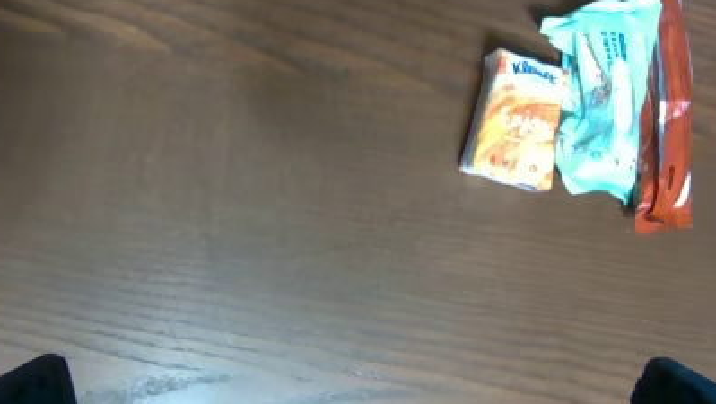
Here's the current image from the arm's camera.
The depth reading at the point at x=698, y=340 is 0.38 meters.
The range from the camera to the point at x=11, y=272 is 0.32 meters.
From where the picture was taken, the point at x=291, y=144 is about 0.35 meters away.
